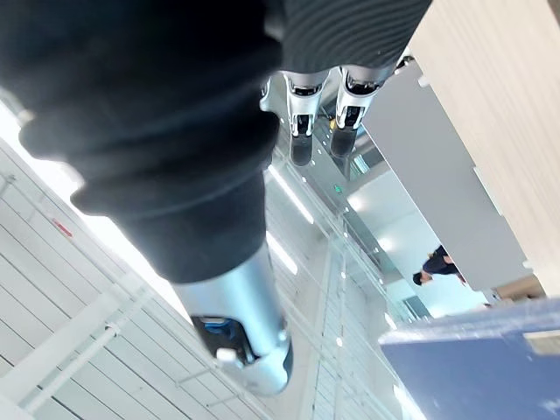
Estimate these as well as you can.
**Question:** Could you estimate how far the point at <233, 313> is from the camera? No need to be exact.
**Answer:** About 7 centimetres from the camera.

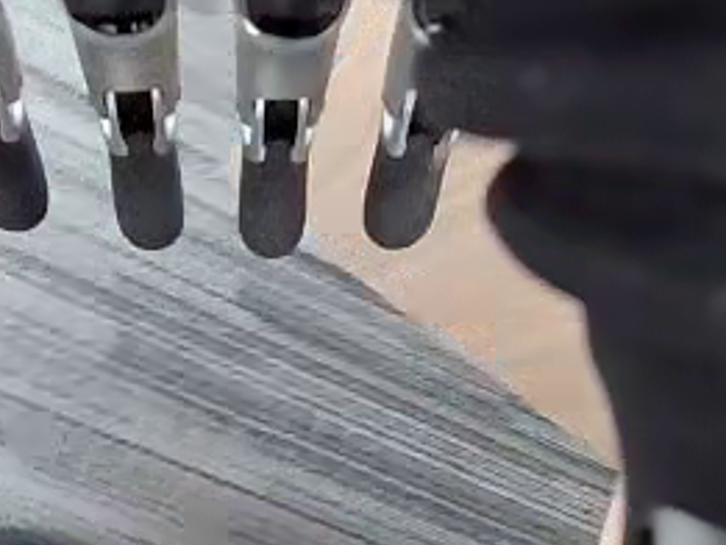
**Question:** Could you estimate how far the point at <157, 368> is from the camera? No need to be exact.
**Answer:** About 61 centimetres from the camera.

